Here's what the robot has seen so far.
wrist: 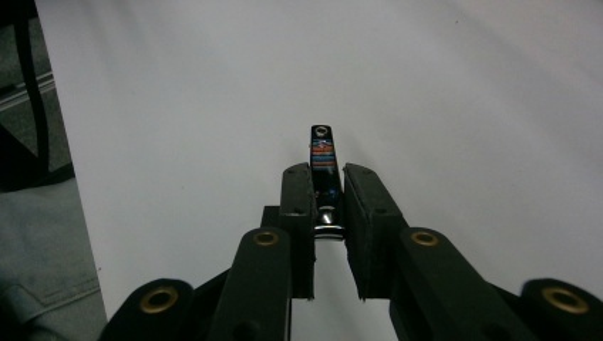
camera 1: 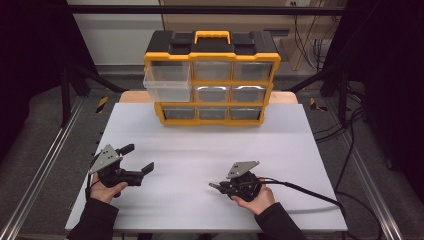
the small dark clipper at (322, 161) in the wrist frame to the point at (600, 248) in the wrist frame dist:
126 mm
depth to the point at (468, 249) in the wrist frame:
136 mm
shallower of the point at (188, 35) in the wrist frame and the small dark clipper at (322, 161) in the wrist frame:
the small dark clipper at (322, 161) in the wrist frame
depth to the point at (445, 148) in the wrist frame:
159 mm
